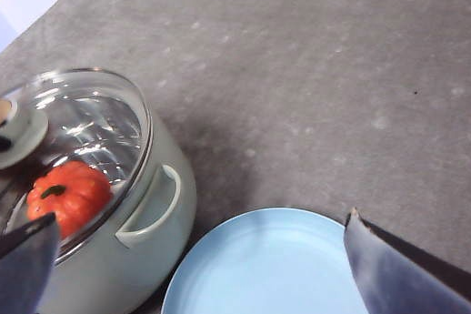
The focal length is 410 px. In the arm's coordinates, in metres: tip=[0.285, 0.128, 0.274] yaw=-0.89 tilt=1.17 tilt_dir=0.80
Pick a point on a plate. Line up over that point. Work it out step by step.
Plate: pixel (269, 291)
Spot straight below the gripper: below the picture
Error right in the picture ≈ 0.022 m
Error up in the picture ≈ -0.038 m, after correcting for the viewing angle (in raw pixels, the point is above the landing spot)
Picture right, in the arm's axes = (cos(yaw), sin(yaw)) = (cos(-0.89), sin(-0.89)) = (0.629, -0.777)
Picture up, in the arm's axes = (-sin(yaw), cos(yaw)) = (0.777, 0.629)
Move = error right * picture right + error up * picture up = 0.022 * (0.629, -0.777) + (-0.038) * (0.777, 0.629) = (-0.016, -0.041) m
Target = tip + move = (0.285, 0.128) + (-0.016, -0.041) = (0.269, 0.087) m
Length of the move = sqrt((-0.016)^2 + (-0.041)^2) = 0.044 m
Lined up before the move (within 0.02 m)? 0.044 >= 0.02, so no
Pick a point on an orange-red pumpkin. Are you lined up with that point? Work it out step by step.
Orange-red pumpkin: pixel (70, 193)
Spot straight below the gripper: below the picture
Error right in the picture ≈ -0.171 m
Error up in the picture ≈ 0.163 m
Picture right, in the arm's axes = (cos(yaw), sin(yaw)) = (cos(-0.89), sin(-0.89)) = (0.629, -0.777)
Picture up, in the arm's axes = (-sin(yaw), cos(yaw)) = (0.777, 0.629)
Move = error right * picture right + error up * picture up = -0.171 * (0.629, -0.777) + 0.163 * (0.777, 0.629) = (0.019, 0.235) m
Target = tip + move = (0.285, 0.128) + (0.019, 0.235) = (0.304, 0.363) m
Length of the move = sqrt(0.019^2 + 0.235^2) = 0.236 m
Lined up (within 0.02 m)? 0.236 >= 0.02, so no
